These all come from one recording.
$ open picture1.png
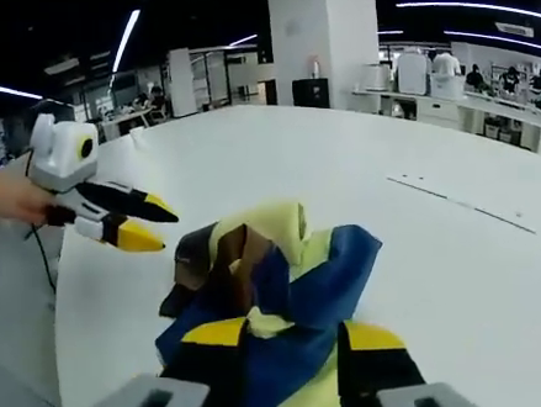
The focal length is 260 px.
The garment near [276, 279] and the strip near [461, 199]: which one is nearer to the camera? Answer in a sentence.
That's the garment.
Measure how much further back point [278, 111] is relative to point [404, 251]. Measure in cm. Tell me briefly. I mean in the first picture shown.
Looks like 107.4 centimeters.
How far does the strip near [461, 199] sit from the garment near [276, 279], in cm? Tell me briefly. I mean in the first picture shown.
Just about 37.0 centimeters.
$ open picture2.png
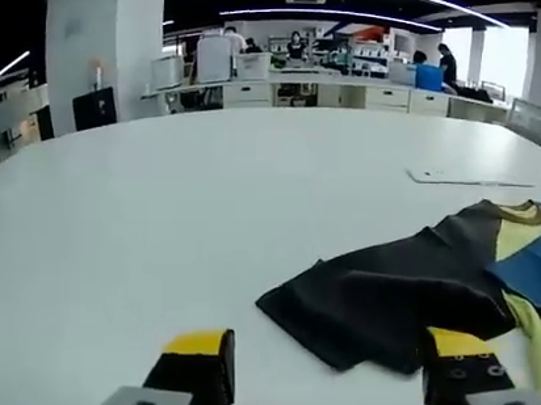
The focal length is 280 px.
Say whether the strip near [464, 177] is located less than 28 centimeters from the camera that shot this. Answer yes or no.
No
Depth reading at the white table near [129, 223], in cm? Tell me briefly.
Somewhere near 31.9 centimeters.
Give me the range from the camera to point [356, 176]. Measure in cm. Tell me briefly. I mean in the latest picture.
Maybe 39.8 centimeters.
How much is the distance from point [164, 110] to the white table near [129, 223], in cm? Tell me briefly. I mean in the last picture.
Approximately 239.5 centimeters.
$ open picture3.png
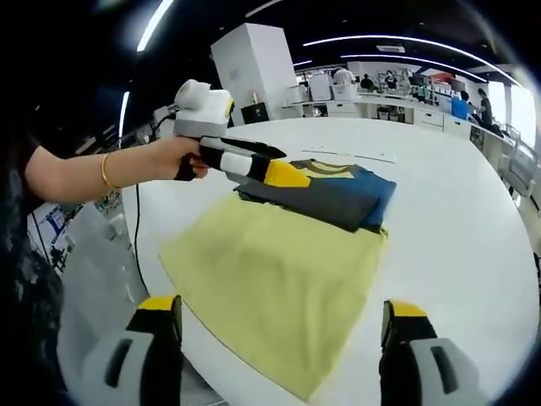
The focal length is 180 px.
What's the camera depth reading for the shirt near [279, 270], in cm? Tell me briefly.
22.8 centimeters from the camera.
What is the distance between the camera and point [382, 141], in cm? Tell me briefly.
Close to 52.7 centimeters.
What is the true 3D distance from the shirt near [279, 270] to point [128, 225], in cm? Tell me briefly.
~59.6 centimeters
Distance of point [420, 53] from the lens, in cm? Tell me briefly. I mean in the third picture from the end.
Roughly 170.4 centimeters from the viewpoint.
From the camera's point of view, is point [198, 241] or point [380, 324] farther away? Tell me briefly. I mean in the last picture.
point [198, 241]
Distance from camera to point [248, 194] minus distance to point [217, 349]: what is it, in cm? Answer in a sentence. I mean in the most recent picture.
The gap is 23.0 centimeters.
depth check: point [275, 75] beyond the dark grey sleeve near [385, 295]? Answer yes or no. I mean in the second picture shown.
Yes
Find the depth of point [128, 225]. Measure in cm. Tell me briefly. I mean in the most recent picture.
47.0 centimeters.
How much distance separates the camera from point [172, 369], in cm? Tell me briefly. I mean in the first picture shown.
Maybe 7.0 centimeters.
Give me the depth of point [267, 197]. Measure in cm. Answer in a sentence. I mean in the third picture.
Its depth is about 36.1 centimeters.
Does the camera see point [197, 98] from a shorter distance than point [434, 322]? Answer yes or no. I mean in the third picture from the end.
No
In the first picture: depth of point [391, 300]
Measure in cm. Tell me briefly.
20.9 centimeters.
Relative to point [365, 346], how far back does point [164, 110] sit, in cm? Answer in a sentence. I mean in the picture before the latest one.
Point [164, 110] is farther by 223.0 centimeters.
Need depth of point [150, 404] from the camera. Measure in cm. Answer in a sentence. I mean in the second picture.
Its depth is about 6.3 centimeters.
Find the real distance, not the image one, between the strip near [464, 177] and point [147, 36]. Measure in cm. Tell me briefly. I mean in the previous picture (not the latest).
Straight line: 278.3 centimeters.
